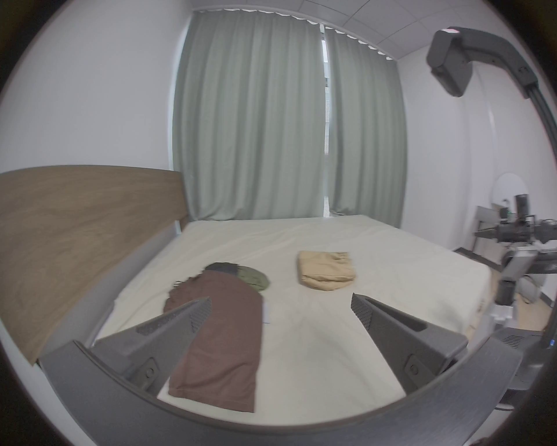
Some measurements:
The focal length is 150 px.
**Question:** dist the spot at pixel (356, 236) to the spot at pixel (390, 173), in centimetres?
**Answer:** 134.4

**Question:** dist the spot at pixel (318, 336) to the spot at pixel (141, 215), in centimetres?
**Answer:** 93.3

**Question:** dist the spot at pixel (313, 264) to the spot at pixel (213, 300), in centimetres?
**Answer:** 40.0

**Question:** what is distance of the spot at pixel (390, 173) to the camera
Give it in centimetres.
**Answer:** 166.7

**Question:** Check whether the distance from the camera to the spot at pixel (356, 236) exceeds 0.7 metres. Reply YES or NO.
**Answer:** YES

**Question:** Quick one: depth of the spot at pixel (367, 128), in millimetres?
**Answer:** 1447

